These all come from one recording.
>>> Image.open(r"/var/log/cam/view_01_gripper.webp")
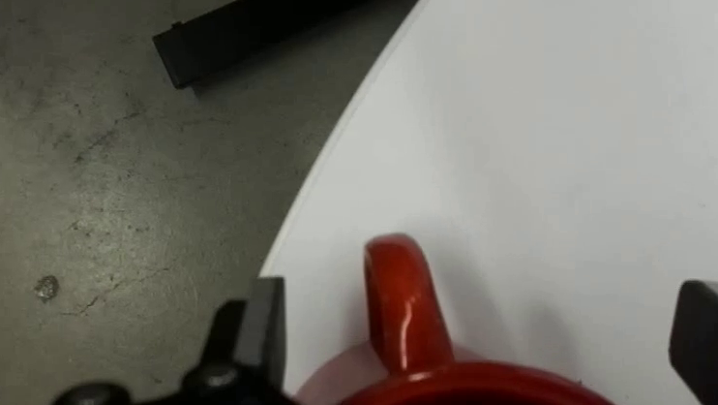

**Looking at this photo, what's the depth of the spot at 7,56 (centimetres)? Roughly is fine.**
91 cm

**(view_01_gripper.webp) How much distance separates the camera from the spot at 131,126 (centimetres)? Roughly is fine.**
92 cm

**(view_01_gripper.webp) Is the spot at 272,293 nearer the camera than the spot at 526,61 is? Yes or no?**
yes

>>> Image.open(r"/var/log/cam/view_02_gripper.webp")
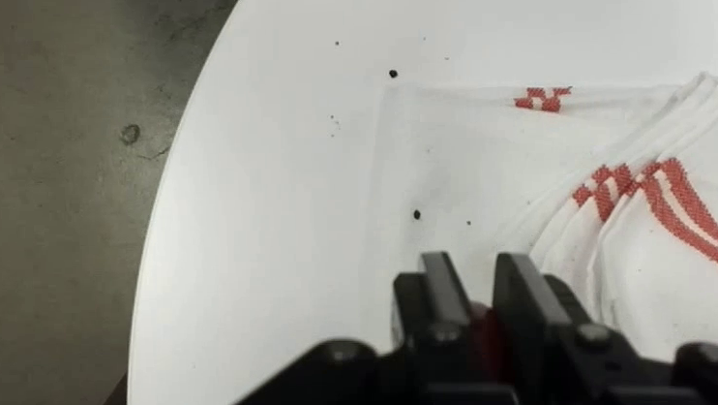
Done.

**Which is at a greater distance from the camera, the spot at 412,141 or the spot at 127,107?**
the spot at 127,107

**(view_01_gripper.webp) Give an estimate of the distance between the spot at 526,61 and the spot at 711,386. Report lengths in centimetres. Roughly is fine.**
11 cm

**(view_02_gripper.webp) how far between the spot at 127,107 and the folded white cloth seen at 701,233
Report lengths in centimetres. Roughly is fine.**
97 cm

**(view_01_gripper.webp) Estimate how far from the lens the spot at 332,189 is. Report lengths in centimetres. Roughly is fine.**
21 cm

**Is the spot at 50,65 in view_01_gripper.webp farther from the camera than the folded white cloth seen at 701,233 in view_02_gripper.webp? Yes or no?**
yes

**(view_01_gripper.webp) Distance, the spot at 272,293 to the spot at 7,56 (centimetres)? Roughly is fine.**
90 cm

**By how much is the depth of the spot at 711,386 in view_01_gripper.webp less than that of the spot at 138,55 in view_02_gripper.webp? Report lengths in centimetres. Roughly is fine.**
100 cm

